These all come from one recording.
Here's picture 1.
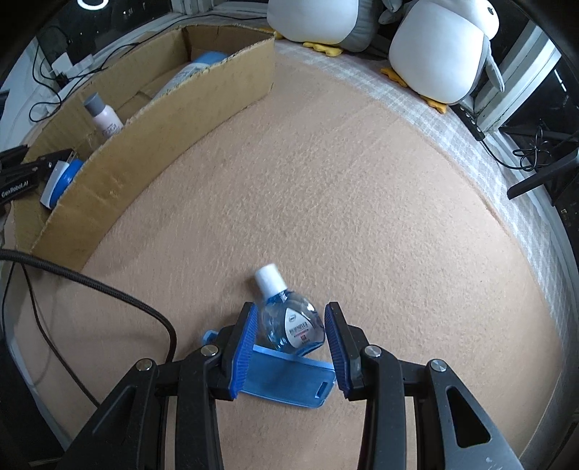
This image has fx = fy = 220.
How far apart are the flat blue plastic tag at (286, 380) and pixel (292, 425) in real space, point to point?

About 0.041 meters apart.

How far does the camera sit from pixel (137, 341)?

It's about 0.119 meters away.

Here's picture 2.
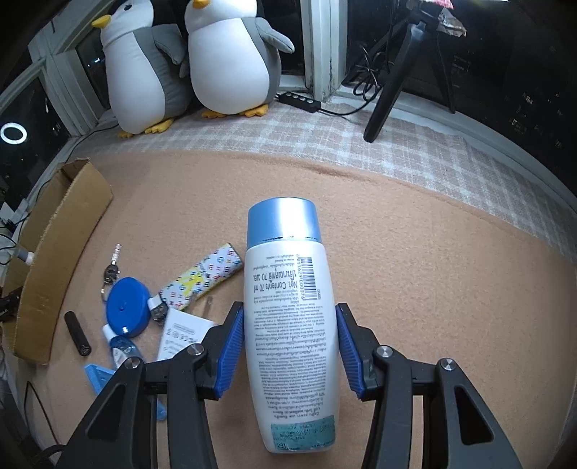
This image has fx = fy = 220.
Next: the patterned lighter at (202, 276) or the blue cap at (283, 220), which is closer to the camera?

That would be the blue cap.

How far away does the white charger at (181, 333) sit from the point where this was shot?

I'd say 0.120 meters.

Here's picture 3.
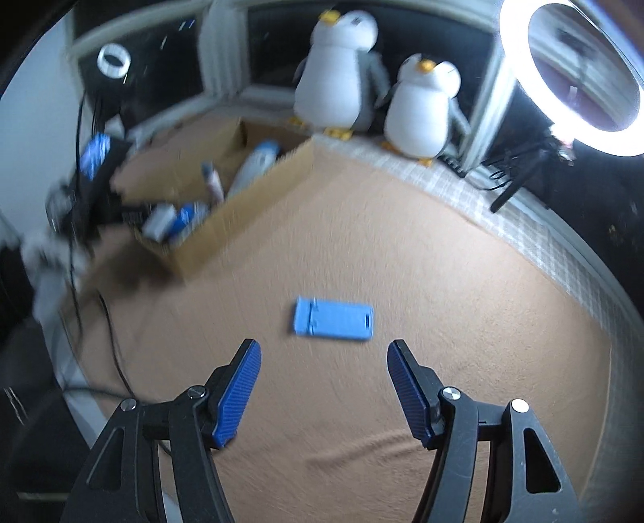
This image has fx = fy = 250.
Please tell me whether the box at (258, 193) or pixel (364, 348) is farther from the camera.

The box at (258, 193) is the farther one.

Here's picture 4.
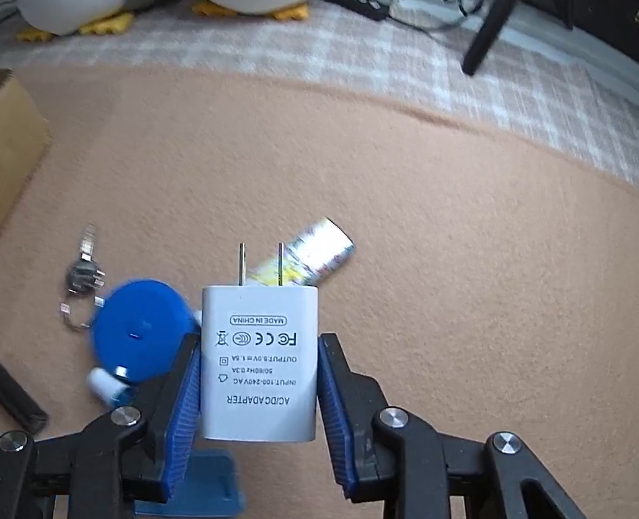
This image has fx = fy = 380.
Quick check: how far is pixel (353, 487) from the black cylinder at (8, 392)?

It comes to 0.174 meters.

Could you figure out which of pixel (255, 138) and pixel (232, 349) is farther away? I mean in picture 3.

My answer is pixel (255, 138).

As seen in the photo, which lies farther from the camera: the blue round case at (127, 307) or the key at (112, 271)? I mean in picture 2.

Looks like the key.

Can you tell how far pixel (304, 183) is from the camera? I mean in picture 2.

It's roughly 0.195 meters from the lens.

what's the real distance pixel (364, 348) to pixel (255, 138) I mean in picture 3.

Looks like 0.379 meters.

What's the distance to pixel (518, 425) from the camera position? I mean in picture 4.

Roughly 0.165 meters.

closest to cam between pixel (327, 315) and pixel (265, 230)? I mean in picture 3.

Pixel (327, 315) is closest.

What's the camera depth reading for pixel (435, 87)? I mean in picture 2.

0.224 meters.

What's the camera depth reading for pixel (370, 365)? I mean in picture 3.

About 0.226 meters from the camera.

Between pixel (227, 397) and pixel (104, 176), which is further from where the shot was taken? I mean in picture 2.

I'd go with pixel (104, 176).

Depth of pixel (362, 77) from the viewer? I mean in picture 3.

Estimated at 0.339 meters.

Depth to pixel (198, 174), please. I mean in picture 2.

About 0.214 meters from the camera.

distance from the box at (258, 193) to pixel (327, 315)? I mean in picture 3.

That's roughly 0.163 meters.

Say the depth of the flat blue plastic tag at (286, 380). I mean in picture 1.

About 0.112 meters from the camera.

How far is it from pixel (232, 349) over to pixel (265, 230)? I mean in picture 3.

Close to 0.152 meters.

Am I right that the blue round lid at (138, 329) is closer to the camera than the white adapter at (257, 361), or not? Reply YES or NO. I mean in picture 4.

NO

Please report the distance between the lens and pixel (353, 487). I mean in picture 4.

It's 0.066 meters away.

